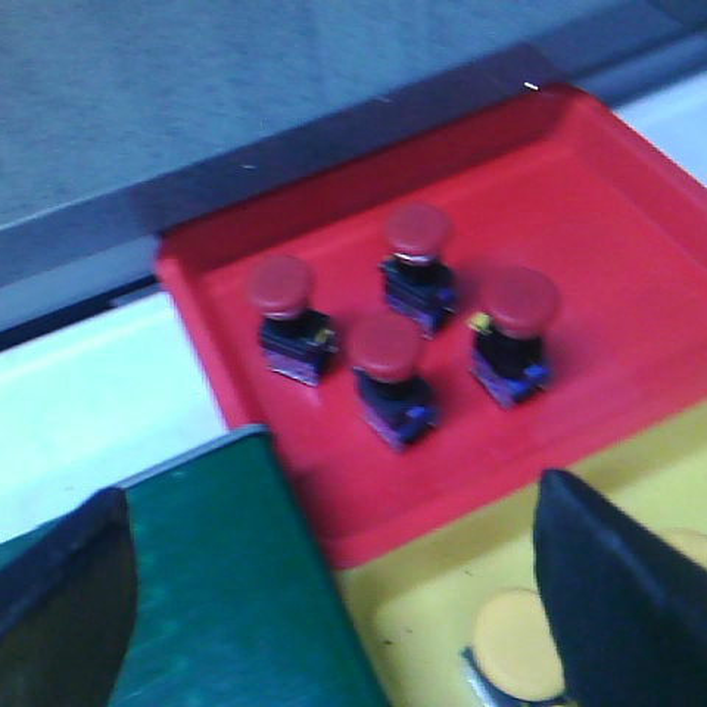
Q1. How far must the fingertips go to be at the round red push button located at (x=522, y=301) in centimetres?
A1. 25.9 cm

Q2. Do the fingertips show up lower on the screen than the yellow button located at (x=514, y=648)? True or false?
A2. False

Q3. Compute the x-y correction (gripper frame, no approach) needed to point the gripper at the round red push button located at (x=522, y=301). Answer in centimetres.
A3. 9.1 cm right, 3.7 cm down

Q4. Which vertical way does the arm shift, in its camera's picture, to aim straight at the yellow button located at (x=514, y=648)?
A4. Down

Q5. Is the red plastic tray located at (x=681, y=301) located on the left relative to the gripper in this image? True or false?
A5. False

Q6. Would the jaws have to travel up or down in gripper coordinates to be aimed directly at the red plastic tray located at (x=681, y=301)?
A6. Down

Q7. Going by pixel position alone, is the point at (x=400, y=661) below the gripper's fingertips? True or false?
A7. True

